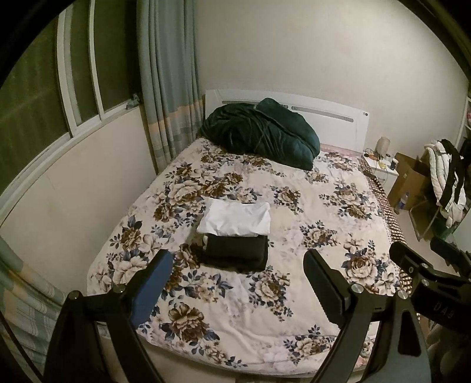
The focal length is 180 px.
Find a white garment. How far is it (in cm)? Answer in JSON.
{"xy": [224, 218], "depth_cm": 80.0}
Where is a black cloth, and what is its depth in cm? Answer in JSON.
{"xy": [244, 254], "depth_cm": 68.6}
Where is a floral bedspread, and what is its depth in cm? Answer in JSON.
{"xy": [265, 322], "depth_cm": 52.2}
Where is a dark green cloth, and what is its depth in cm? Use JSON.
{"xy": [265, 129], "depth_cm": 138.1}
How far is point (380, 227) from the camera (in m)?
0.85
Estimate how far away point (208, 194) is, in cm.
102.8
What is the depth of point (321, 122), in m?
1.67
